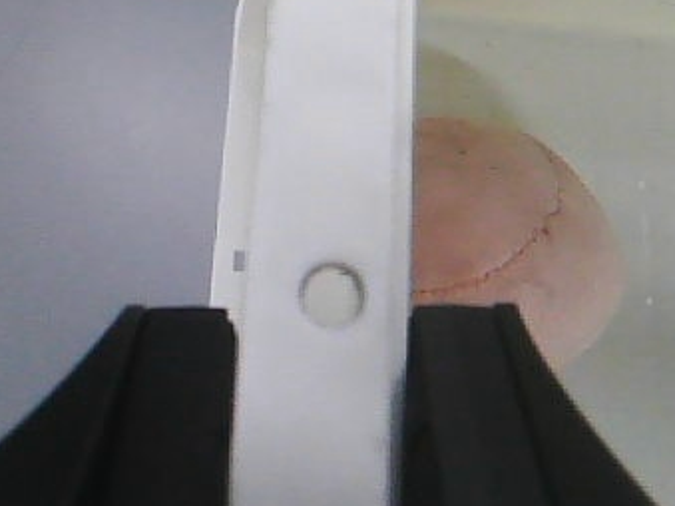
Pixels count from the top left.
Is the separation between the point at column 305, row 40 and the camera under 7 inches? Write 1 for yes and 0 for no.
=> 1
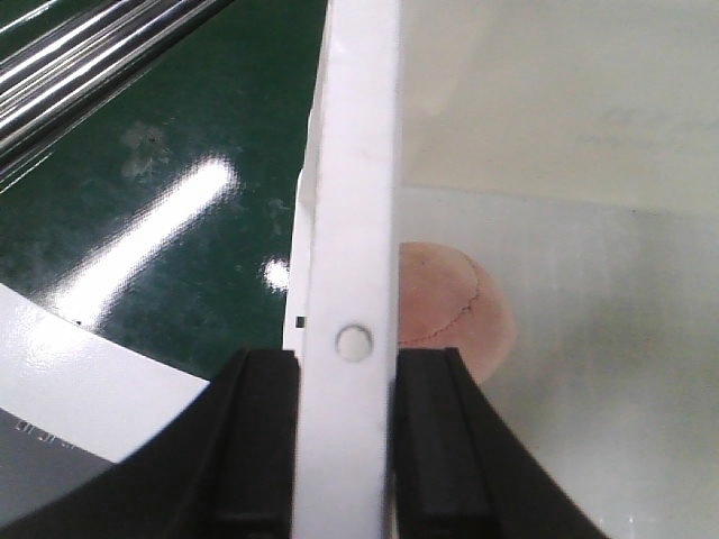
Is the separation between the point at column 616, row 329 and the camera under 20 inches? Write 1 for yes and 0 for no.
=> 1
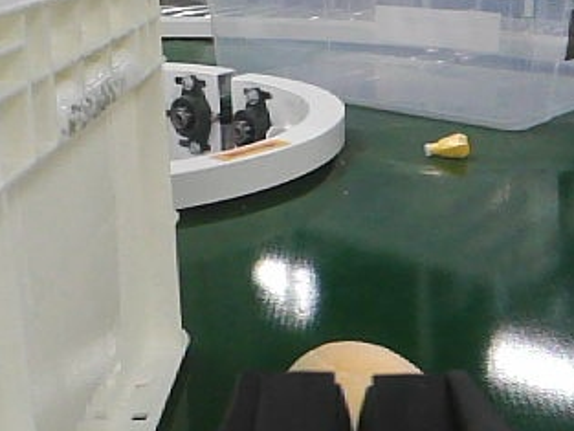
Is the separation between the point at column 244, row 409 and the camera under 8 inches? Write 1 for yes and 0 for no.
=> 1
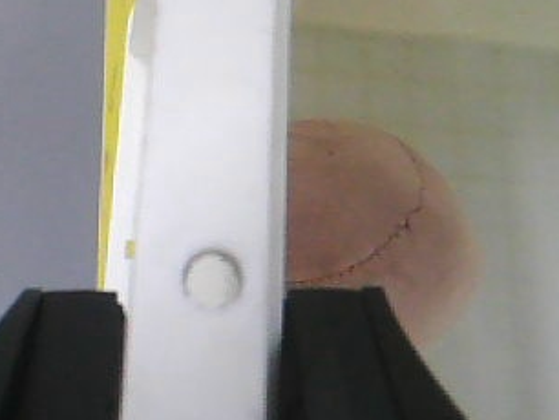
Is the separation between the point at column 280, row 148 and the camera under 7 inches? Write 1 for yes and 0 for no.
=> 1
